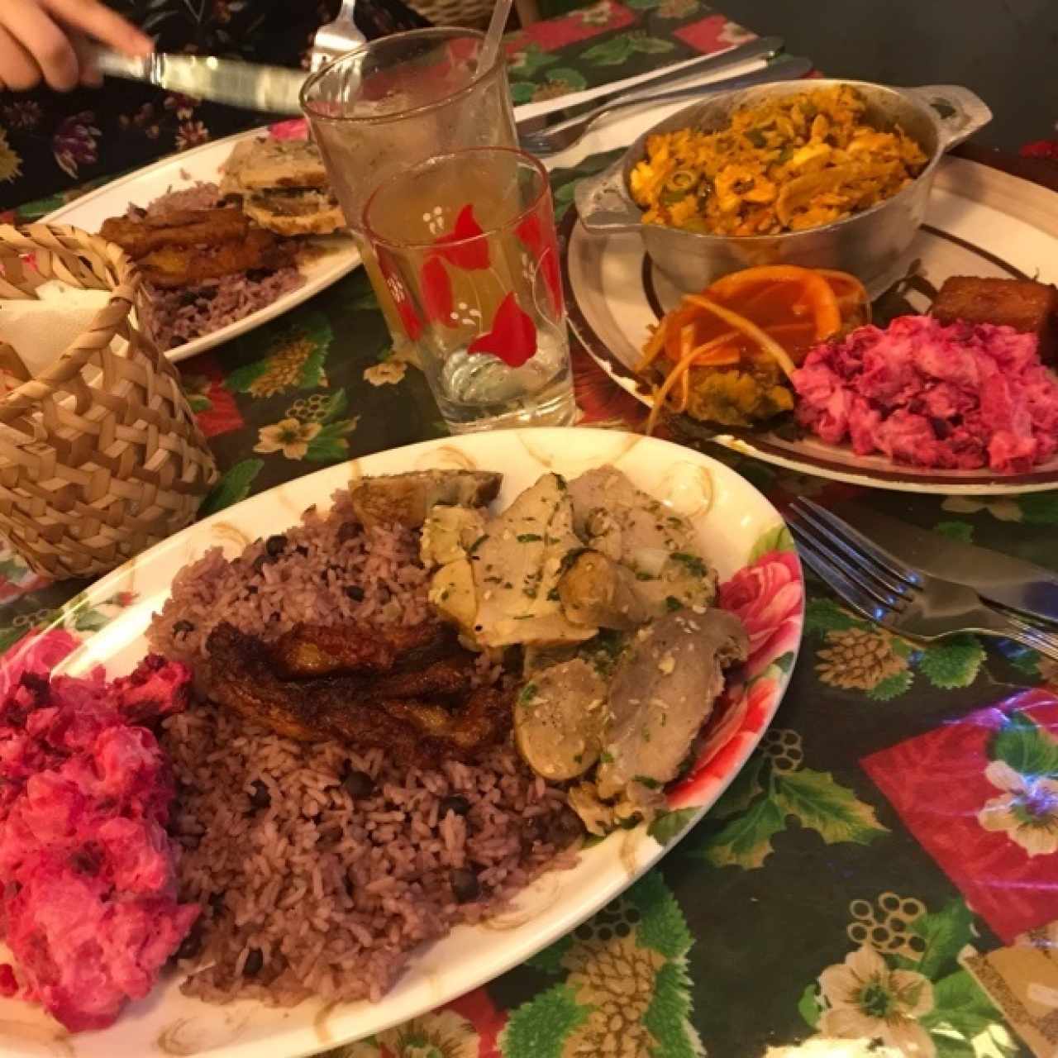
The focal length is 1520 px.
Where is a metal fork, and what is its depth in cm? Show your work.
Position in the image: (690, 91)
Endpoints: (518, 144), (808, 59)
Size in the image = √((808 − 518)² + (144 − 59)²) = 302 px
True size ≈ 14.8 cm
Depth = focal length × true size ÷ size in the image = 1520 × 14.8 ÷ 302 = 74.5 cm
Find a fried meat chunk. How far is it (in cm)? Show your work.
Position in the image: (364, 699)
Endpoints: (207, 676), (510, 722)
Size in the image = √((510 − 207)² + (722 − 676)²) = 306 px
True size ≈ 9.8 cm
Depth = focal length × true size ÷ size in the image = 1520 × 9.8 ÷ 306 = 48.7 cm
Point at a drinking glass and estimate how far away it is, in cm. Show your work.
Position in the image: (403, 117)
Endpoints: (340, 200), (471, 30)
Size in the image = √((471 − 340)² + (200 − 30)²) = 215 px
True size ≈ 8.5 cm
Depth = focal length × true size ÷ size in the image = 1520 × 8.5 ÷ 215 = 60.1 cm
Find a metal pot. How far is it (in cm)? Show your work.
Position in the image: (807, 248)
Endpoints: (588, 229), (988, 121)
Size in the image = √((988 − 588)² + (229 − 121)²) = 414 px
True size ≈ 16.5 cm
Depth = focal length × true size ÷ size in the image = 1520 × 16.5 ÷ 414 = 60.6 cm
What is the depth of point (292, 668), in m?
0.499
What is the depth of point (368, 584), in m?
0.528
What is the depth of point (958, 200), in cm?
63.6
